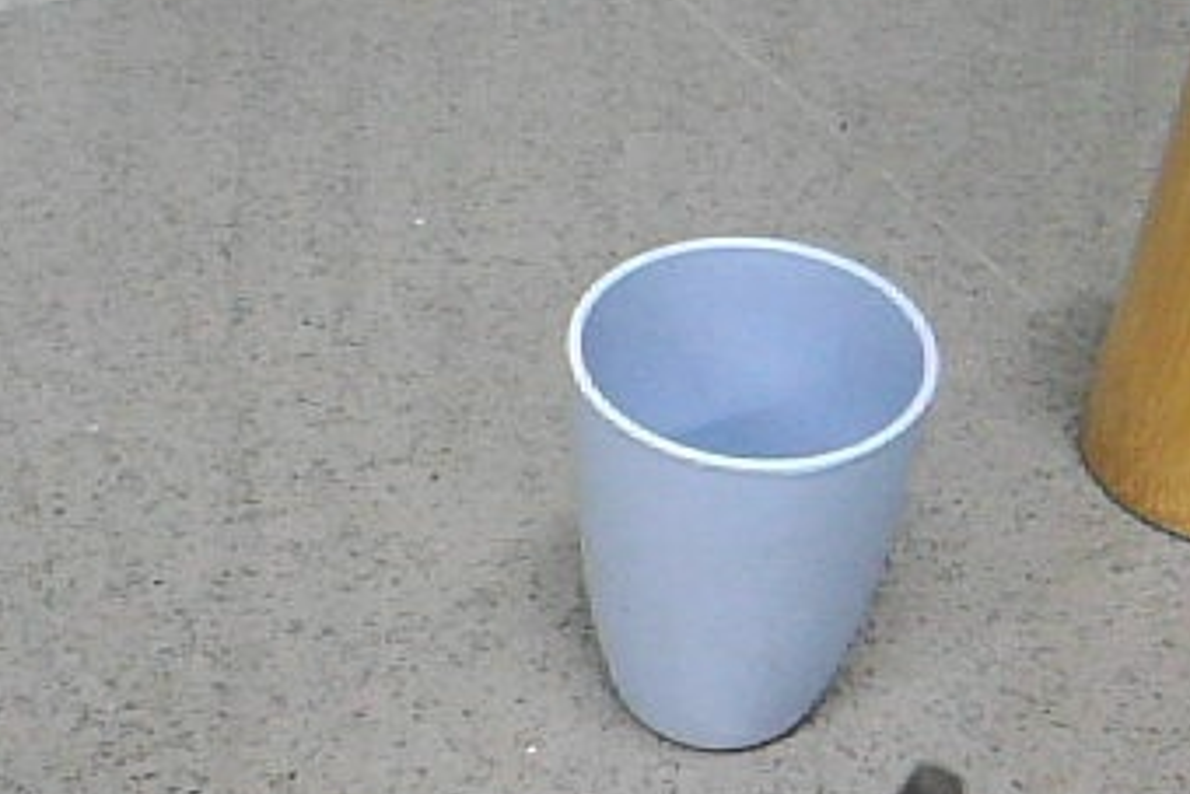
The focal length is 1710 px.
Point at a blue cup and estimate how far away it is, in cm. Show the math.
Location: (754, 372)
Edge pixels: (752, 239), (752, 743)
Span in the image = 743 − 239 = 504 px
True span ≈ 11.8 cm
Distance from the camera = focal length × true span / span in the image = 1710 × 11.8 / 504 = 40.0 cm
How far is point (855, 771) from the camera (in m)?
0.42
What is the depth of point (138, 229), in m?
0.57
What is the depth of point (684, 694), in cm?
40.0
